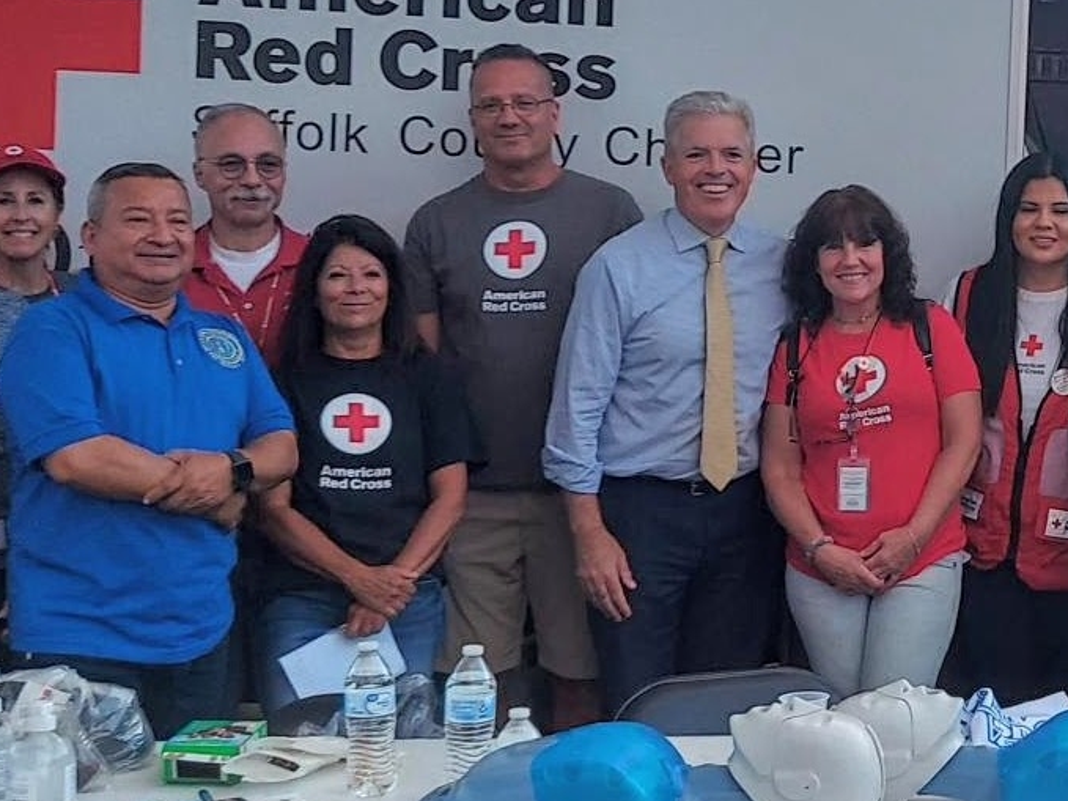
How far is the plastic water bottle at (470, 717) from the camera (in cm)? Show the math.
Opposite edges: (466, 645), (466, 771)
True span ≈ 18.8 cm
Span in pixels = 771 - 645 = 126 px
Focal length ≈ 1930 px
Distance from the camera = focal length * true span / span in pixels = 1930 * 18.8 / 126 = 288.0 cm
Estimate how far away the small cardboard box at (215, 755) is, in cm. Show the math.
Opposite edges: (160, 745), (252, 745)
True span ≈ 13.5 cm
Span in pixels = 252 - 160 = 92 px
Distance from the camera = focal length * true span / span in pixels = 1930 * 13.5 / 92 = 283.2 cm
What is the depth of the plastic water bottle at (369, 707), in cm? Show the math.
Opposite edges: (370, 637), (369, 797)
True span ≈ 23.2 cm
Span in pixels = sqrt((370 - 369)^2 + (797 - 637)^2) = 160 px
Distance from the camera = focal length * true span / span in pixels = 1930 * 23.2 / 160 = 279.9 cm
